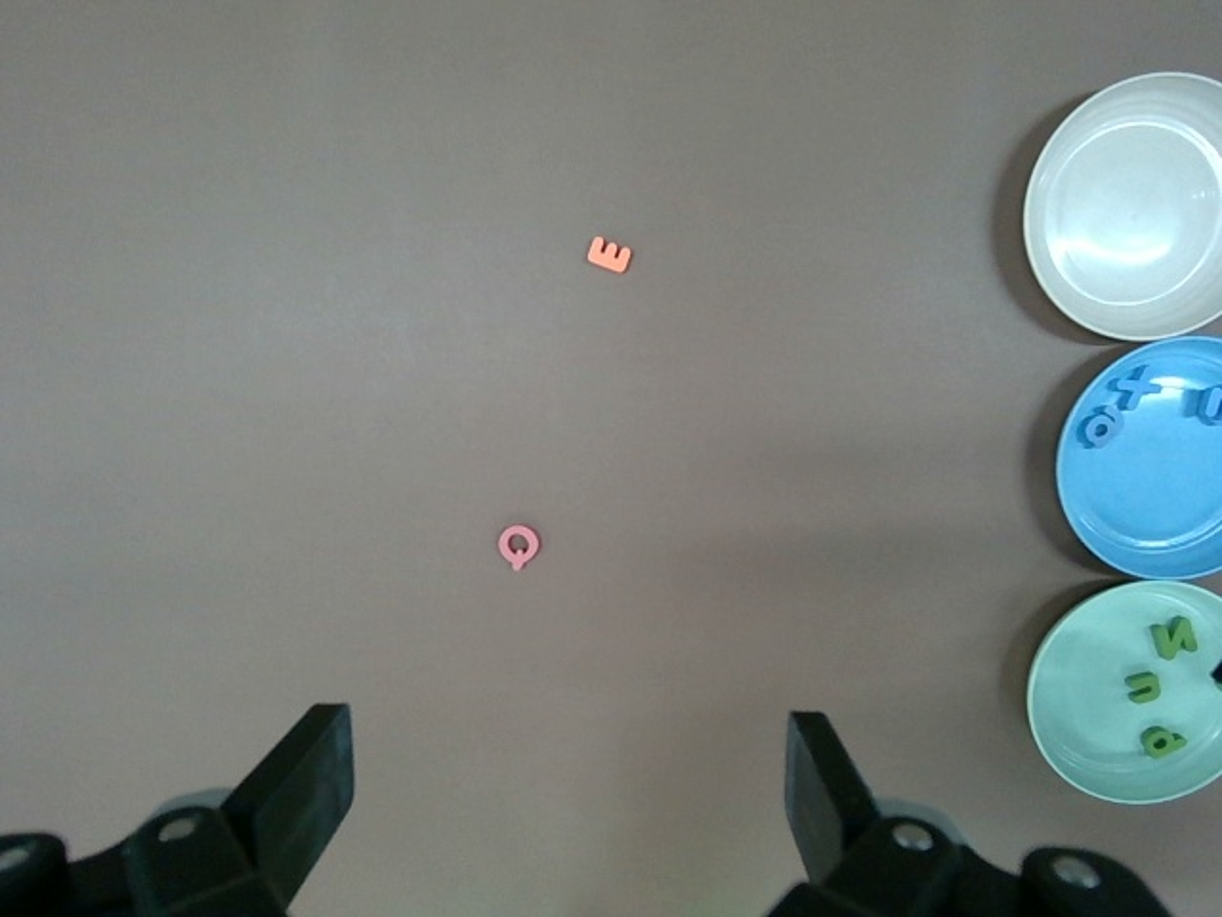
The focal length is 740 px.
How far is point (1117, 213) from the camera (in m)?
0.583
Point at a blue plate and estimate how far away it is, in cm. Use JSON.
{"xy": [1138, 457], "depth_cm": 60.9}
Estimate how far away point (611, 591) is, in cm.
63.7
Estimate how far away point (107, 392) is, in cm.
62.0
